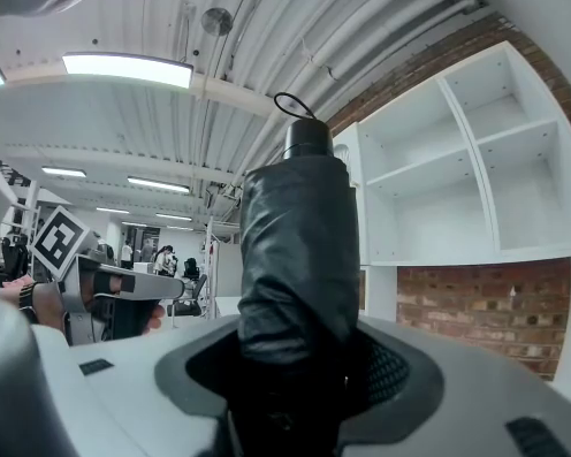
Give the depth of point (170, 124) relative to the camera. In cm, please.

Its depth is about 187.8 cm.

Please report the distance between the lens and point (433, 237). In cm, please.

54.5 cm or so.

Point (383, 264) from point (314, 75), distance? In cm, please.

They're about 135.2 cm apart.

Is point (314, 75) nearer to the point the photo was taken from than point (383, 264)?

No

Need depth of point (174, 238) from the camera. In cm, please.

444.9 cm, roughly.

Tell which is farther away: point (418, 260) or point (322, 85).

point (322, 85)

Point (433, 237) and point (418, 260): distance? In cm, please.

Somewhere around 24.0 cm.

